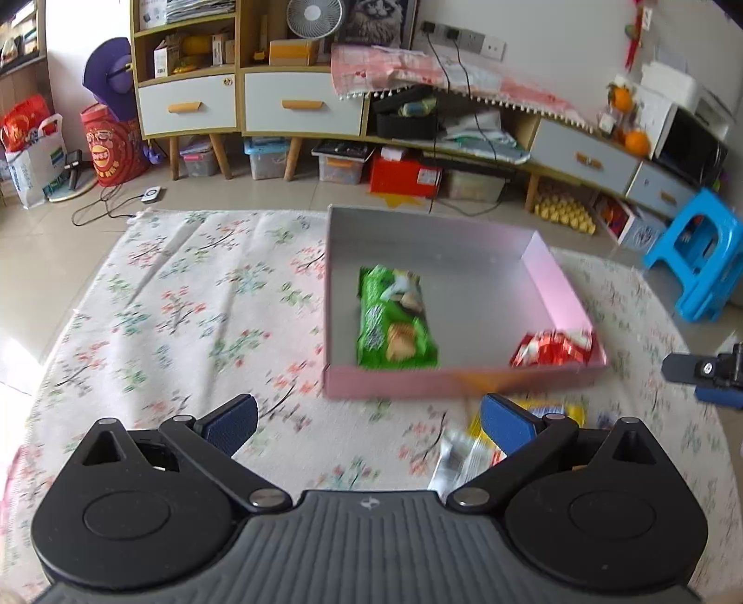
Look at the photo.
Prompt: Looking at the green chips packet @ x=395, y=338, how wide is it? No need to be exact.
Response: 0.05 m

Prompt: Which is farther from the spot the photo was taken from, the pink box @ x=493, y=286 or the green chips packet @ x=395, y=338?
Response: the pink box

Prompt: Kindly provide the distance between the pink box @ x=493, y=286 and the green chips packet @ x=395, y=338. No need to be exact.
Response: 0.19 m

